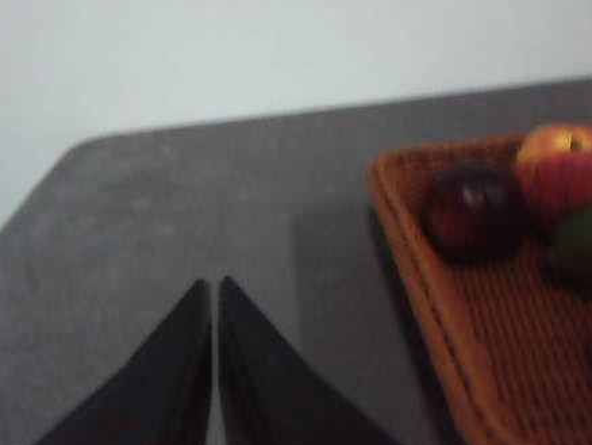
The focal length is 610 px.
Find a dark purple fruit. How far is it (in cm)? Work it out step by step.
Location: (473, 210)
Edges: (465, 163), (482, 260)
Apparent size = √((482 - 465)² + (260 - 163)²) = 98 px
True size ≈ 6.1 cm
Distance from the camera = focal length · true size / apparent size = 610 · 6.1 / 98 = 38.0 cm
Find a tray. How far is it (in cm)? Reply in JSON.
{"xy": [510, 337], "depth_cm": 33.1}
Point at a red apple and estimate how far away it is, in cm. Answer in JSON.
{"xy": [571, 165], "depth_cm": 37.0}
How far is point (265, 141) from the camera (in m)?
0.703
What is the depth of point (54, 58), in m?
0.755
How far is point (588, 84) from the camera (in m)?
0.702
